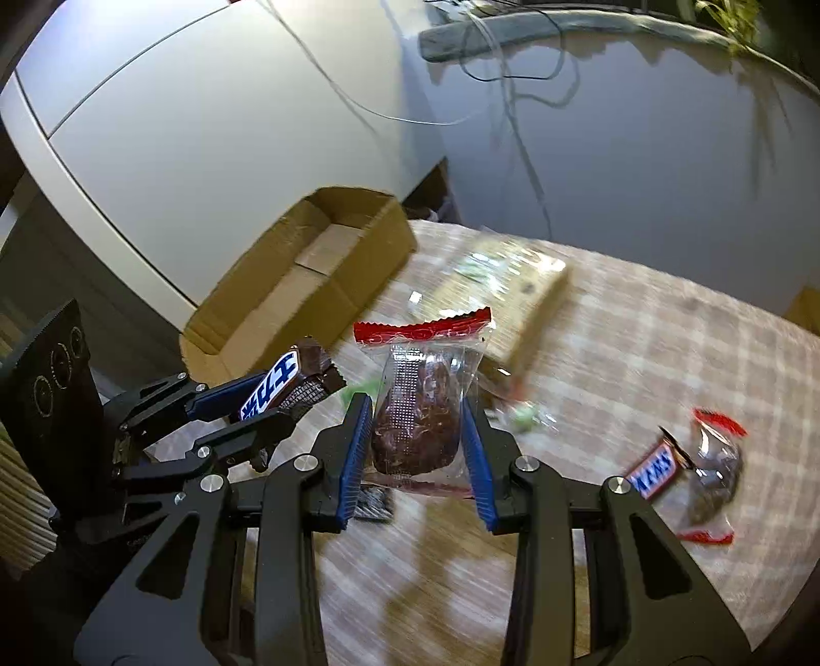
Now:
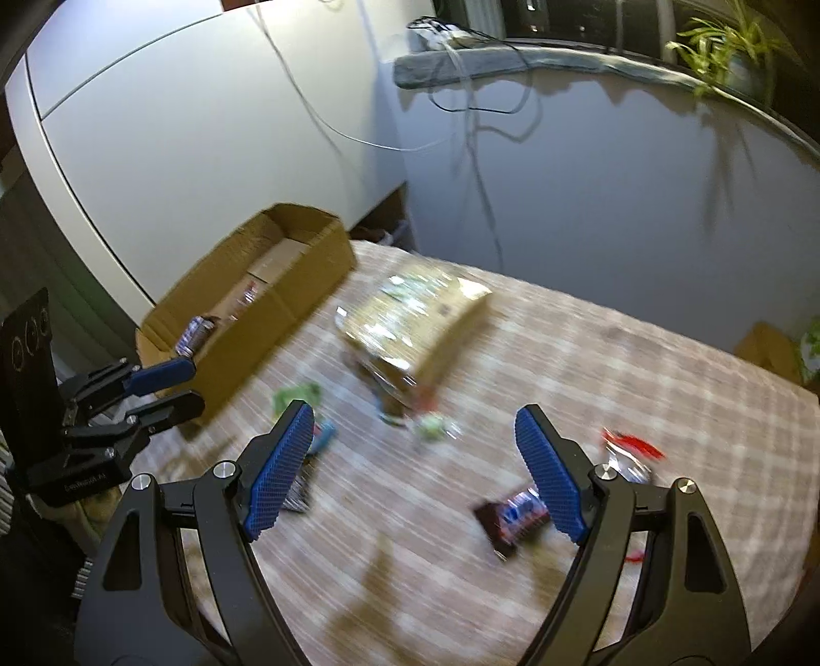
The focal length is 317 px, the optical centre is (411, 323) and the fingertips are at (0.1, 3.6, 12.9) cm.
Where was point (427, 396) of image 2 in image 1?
[518, 384]
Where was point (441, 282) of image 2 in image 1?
[520, 258]
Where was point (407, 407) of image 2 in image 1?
[498, 397]
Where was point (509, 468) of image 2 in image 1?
[605, 456]
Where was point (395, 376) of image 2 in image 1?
[486, 366]
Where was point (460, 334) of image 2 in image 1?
[546, 313]
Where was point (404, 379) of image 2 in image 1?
[497, 368]
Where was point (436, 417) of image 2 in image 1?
[528, 406]
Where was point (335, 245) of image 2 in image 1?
[393, 225]
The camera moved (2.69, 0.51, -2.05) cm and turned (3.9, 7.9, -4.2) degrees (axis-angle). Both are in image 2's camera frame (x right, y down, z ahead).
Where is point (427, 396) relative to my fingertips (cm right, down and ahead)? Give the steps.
In image 1: (518, 384)
Lens distortion: too large to triangulate
Estimated depth ~ 22.3 cm
Right of the camera ~ 1.1 cm
Down from the camera ~ 5.3 cm
From the fingertips = (right, down, depth) - fingertips = (1.1, 5.3, 22.3) - (0.1, 3.6, 12.9) = (1.0, 1.7, 9.4) cm
Between the fingers? no
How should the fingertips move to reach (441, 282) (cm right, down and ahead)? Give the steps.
In image 1: (520, 258)
Lens distortion: too large to triangulate
Estimated depth ~ 24.3 cm
Right of the camera = (x - centre x) * depth / focal length = (441 - 411) * 24.3 / 317 = 2.3 cm
Down from the camera = (y - centre y) * depth / focal length = (282 - 323) * 24.3 / 317 = -3.1 cm
From the fingertips = (right, down, depth) - fingertips = (2.3, -3.1, 24.3) - (0.1, 3.6, 12.9) = (2.2, -6.7, 11.4) cm
Between the fingers? no
